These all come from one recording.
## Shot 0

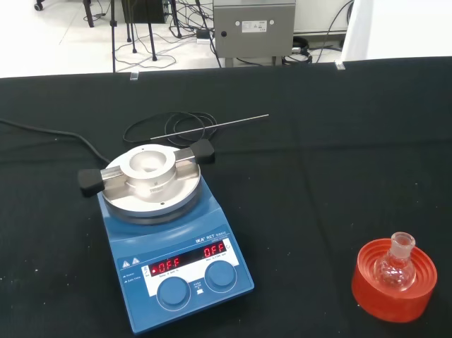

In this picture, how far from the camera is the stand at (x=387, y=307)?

Around 52.2 centimetres.

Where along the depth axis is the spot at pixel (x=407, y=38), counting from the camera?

Around 172.9 centimetres.

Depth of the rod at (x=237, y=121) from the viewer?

Around 88.7 centimetres.

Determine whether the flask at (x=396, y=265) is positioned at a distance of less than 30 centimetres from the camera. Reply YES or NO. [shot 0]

NO.

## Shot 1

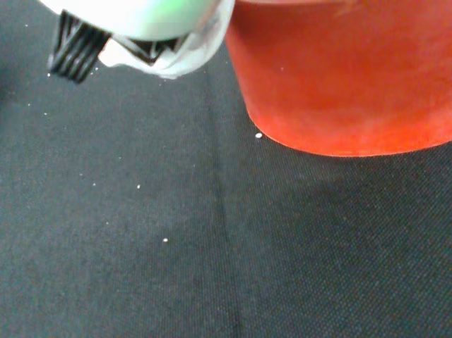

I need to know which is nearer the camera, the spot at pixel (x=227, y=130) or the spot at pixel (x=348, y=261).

The spot at pixel (x=348, y=261).

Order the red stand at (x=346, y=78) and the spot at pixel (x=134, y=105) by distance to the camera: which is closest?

The red stand at (x=346, y=78).

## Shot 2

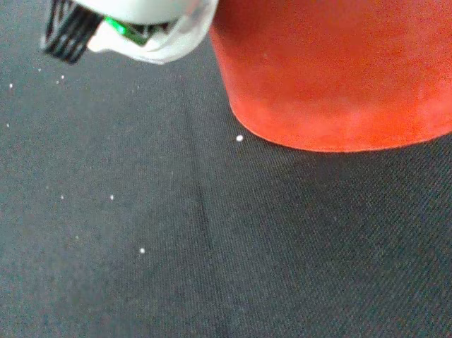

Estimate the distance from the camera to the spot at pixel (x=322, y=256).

Around 10.5 centimetres.

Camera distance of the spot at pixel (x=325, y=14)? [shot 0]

Around 288.5 centimetres.

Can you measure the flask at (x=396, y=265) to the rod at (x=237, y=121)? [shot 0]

Around 45.8 centimetres.

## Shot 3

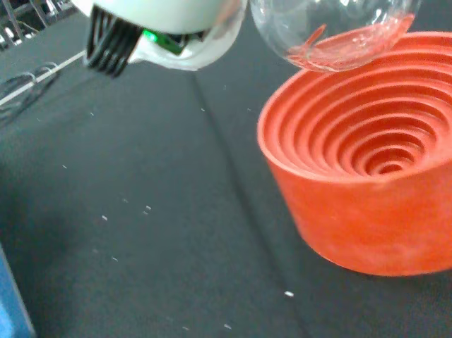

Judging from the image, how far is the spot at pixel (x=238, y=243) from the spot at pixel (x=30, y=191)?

Around 19.7 centimetres.

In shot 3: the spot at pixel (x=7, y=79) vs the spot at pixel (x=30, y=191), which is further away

The spot at pixel (x=7, y=79).

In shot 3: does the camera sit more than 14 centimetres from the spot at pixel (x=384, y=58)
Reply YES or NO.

YES.

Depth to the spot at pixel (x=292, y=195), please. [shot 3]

Around 15.7 centimetres.

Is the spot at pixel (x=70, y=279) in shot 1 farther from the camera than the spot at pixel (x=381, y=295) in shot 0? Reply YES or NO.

NO.

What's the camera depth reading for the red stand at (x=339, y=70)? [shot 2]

Around 10.6 centimetres.

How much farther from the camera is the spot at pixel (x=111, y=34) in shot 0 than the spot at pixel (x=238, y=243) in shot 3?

270.8 centimetres.

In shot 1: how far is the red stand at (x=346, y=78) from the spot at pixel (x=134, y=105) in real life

Around 10.7 centimetres.

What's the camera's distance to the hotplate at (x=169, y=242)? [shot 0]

Around 57.3 centimetres.

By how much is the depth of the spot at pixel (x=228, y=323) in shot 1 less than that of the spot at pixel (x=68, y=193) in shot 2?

4.0 centimetres.

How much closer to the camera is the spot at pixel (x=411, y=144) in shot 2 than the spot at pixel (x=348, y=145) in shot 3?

7.9 centimetres.

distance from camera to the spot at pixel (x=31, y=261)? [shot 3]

Around 26.3 centimetres.

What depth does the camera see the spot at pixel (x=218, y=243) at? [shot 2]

Around 11.6 centimetres.

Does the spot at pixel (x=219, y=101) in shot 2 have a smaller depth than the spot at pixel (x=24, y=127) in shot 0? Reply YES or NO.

YES.

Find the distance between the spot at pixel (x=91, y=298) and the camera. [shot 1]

Around 12.4 centimetres.

